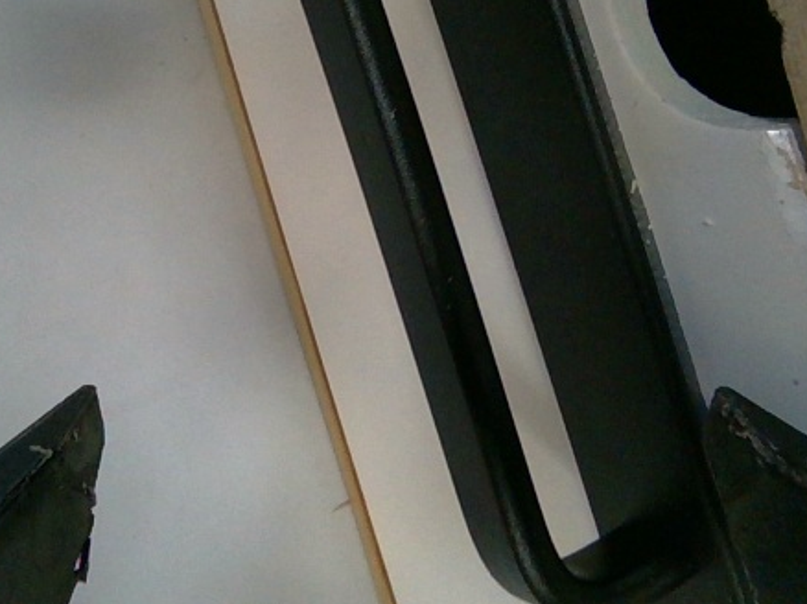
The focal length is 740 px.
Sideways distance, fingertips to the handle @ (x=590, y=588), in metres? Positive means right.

0.031

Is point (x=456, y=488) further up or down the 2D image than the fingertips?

down

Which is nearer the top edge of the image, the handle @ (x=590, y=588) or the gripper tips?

the gripper tips

